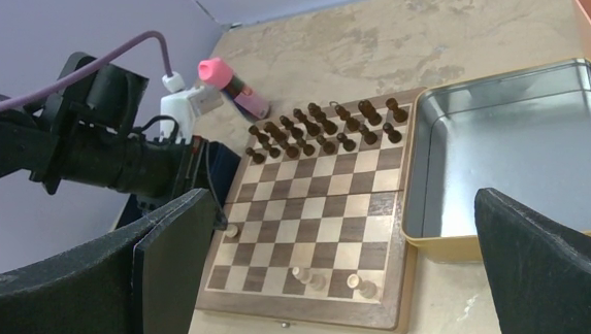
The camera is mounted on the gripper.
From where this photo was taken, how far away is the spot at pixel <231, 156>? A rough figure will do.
68 cm

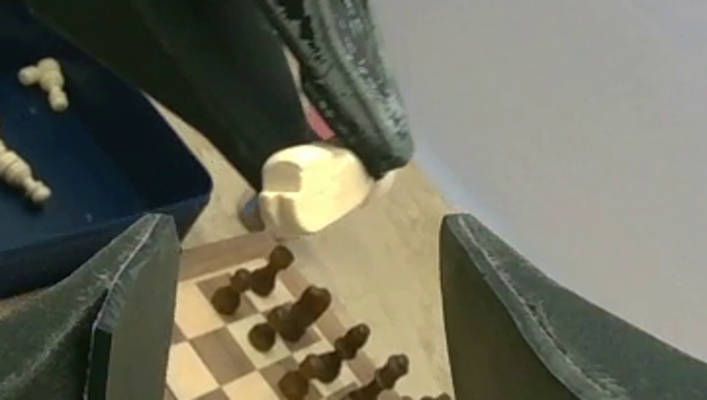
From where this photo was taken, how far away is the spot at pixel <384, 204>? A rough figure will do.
72 cm

